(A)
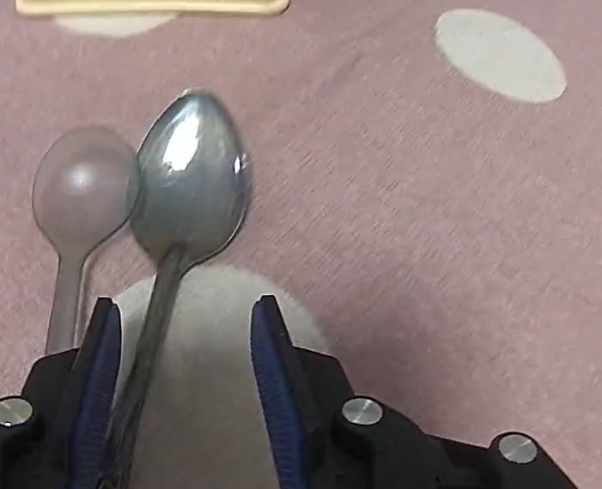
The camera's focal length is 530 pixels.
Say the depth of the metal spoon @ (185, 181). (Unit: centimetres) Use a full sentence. Along the camera's viewing axis, the metal spoon @ (185, 181) is 14.6 centimetres out.
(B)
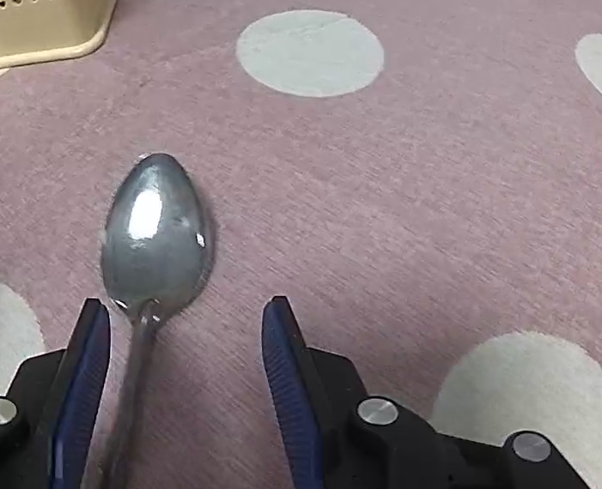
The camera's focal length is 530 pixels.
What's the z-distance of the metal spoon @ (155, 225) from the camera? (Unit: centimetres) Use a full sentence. From the viewpoint of this photo, the metal spoon @ (155, 225) is 15.7 centimetres away.
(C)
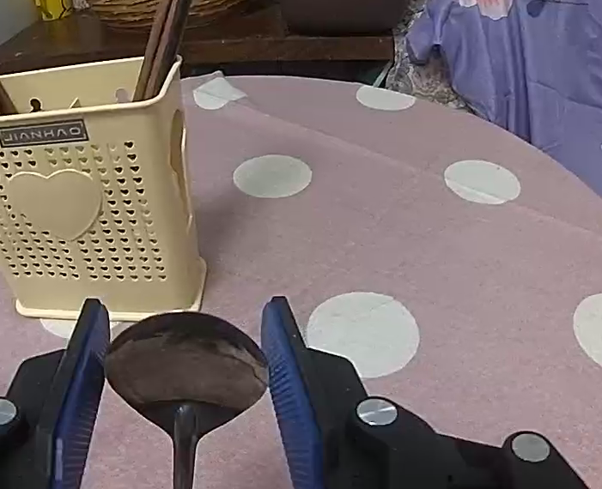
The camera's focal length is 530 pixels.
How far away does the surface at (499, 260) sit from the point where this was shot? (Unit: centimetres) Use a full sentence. The distance from the camera to the surface at (499, 260) is 36.9 centimetres.
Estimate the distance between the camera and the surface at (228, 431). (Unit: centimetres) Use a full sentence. The camera is separated from the surface at (228, 431) by 27.1 centimetres.
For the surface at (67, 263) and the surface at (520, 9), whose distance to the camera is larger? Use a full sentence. Of the surface at (67, 263) and the surface at (520, 9), the one farther from the camera is the surface at (520, 9).
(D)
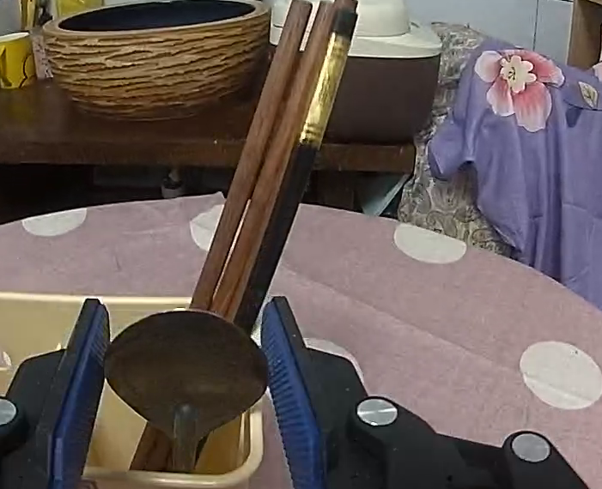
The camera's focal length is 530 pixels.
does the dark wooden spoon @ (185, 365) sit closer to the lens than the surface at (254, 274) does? yep
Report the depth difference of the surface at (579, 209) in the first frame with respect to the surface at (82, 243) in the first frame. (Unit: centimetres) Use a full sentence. How much farther the surface at (579, 209) in the first frame is than the surface at (82, 243) in the first frame from the camera: 3.6 centimetres.
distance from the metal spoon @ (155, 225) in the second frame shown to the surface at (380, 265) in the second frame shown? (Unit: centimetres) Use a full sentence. A string stretched from the metal spoon @ (155, 225) in the second frame shown to the surface at (380, 265) in the second frame shown would measure 7.4 centimetres.
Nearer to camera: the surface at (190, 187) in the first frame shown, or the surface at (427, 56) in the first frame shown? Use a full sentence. Between the surface at (190, 187) in the first frame shown and the surface at (427, 56) in the first frame shown, the lens is nearest to the surface at (190, 187) in the first frame shown.
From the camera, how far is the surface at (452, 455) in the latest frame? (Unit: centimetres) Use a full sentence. The picture puts the surface at (452, 455) in the latest frame at a depth of 7.5 centimetres.
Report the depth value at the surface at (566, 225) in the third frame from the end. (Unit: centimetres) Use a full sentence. The range from the camera to the surface at (566, 225) in the third frame from the end is 18.3 centimetres.
